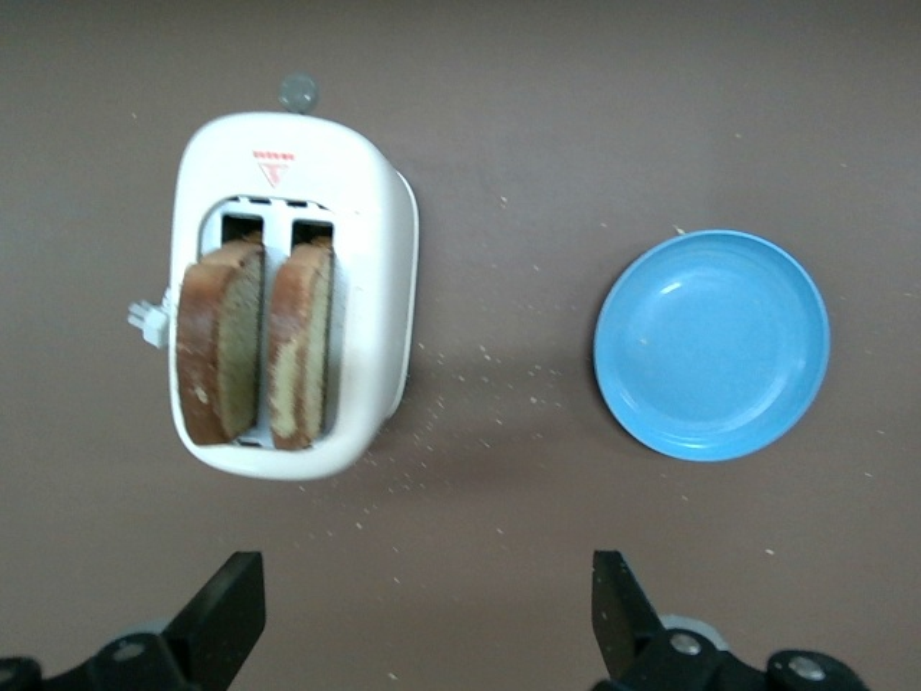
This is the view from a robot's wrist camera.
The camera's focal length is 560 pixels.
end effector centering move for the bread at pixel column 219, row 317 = 11 centimetres to the left, 7 centimetres up
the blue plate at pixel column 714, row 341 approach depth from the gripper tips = 33 centimetres
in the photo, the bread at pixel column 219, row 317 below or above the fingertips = above
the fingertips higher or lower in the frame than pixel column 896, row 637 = higher
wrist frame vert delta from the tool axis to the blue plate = 4 centimetres up
